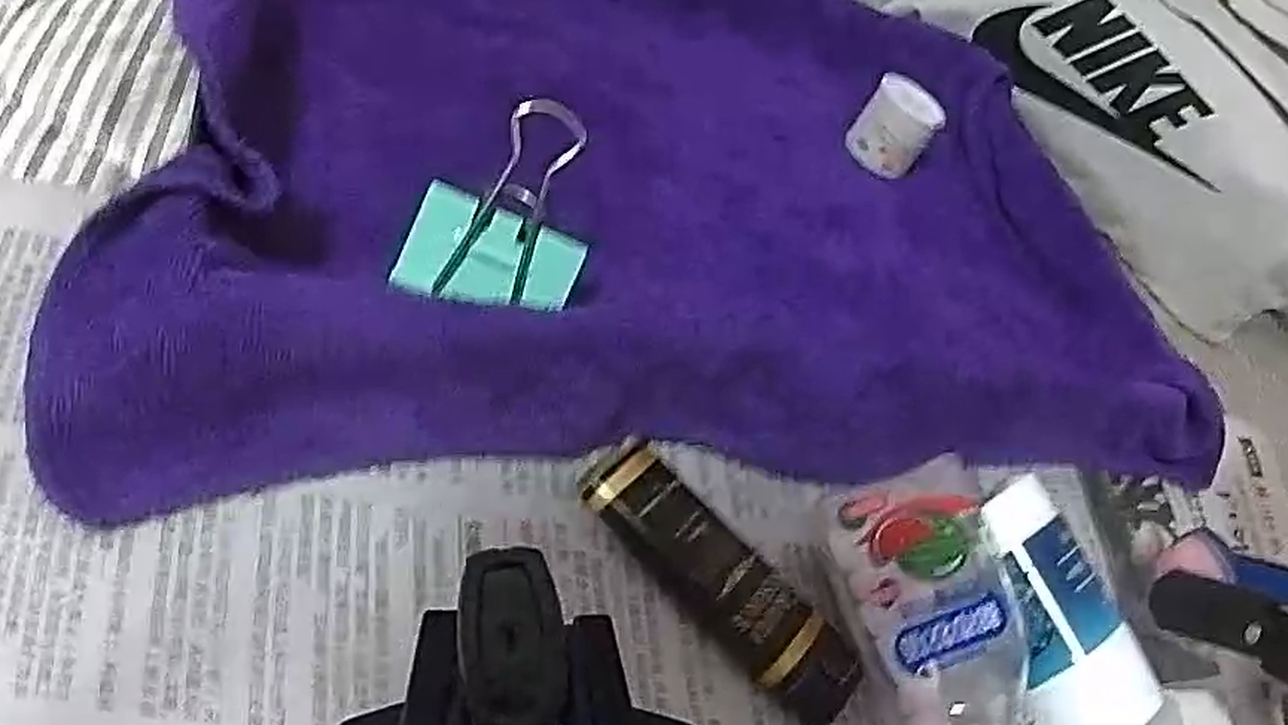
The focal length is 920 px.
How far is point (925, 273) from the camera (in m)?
0.301
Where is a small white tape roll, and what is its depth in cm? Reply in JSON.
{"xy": [892, 122], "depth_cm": 31.4}
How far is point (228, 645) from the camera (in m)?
0.162
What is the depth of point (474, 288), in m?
0.215
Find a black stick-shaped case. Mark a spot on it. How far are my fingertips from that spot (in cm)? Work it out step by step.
Where the fingertips would meet: pixel (511, 646), depth ≈ 13.1 cm
Black stick-shaped case: pixel (509, 654), depth ≈ 11.1 cm
Ahead = object depth − fingertip depth = 11.1 − 13.1 = -2.0 cm
Right of the fingertips ≈ 0.0 cm
Down from the fingertips ≈ -0.4 cm
Total distance = √(ahead² + right² + down²) = √((-2.0)² + 0.0² + (-0.4)²) = 2.0 cm
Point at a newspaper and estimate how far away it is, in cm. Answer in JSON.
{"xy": [49, 642], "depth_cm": 14.9}
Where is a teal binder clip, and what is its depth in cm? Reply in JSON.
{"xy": [489, 255], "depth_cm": 21.5}
